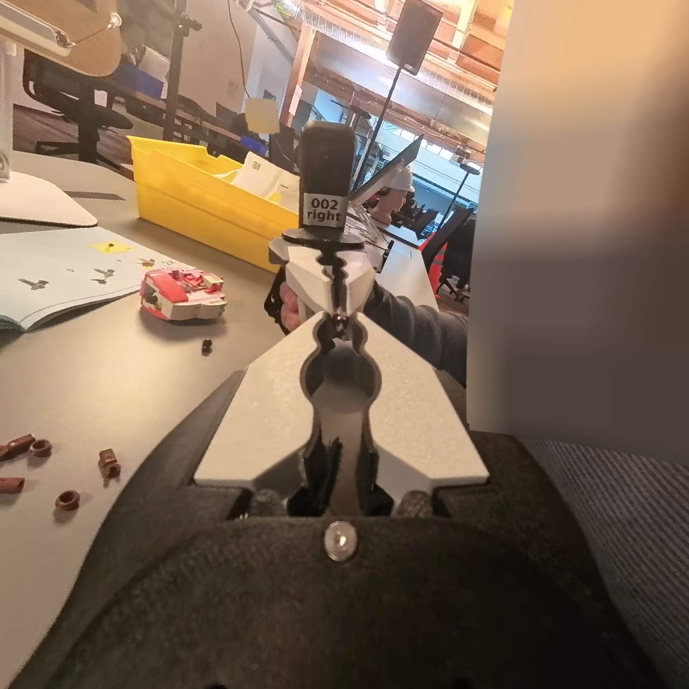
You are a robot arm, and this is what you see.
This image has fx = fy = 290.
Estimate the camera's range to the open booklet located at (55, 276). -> I'd estimate 24.4 centimeters.
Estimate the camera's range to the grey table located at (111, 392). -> I'd estimate 17.9 centimeters.
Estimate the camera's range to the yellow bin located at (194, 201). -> I'd estimate 41.0 centimeters.
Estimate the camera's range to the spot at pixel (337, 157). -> I'd estimate 23.2 centimeters.
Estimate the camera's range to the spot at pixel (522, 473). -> I'd estimate 6.5 centimeters.
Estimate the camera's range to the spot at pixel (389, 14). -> I'd estimate 437.8 centimeters.
